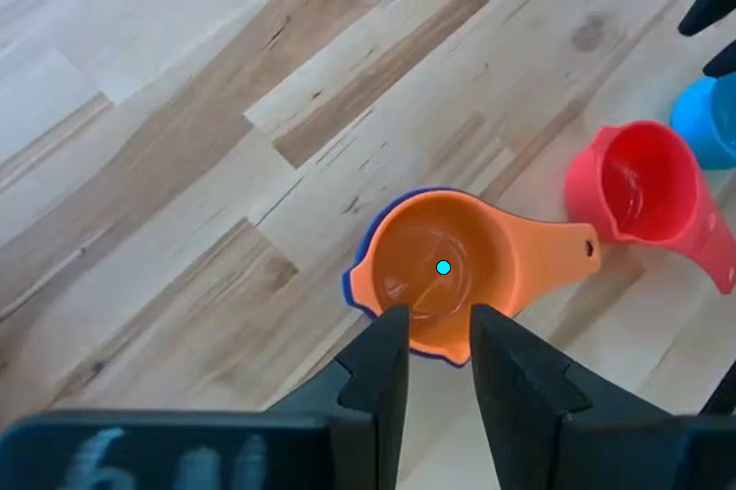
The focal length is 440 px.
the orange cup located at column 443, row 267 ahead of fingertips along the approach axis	14.8 cm
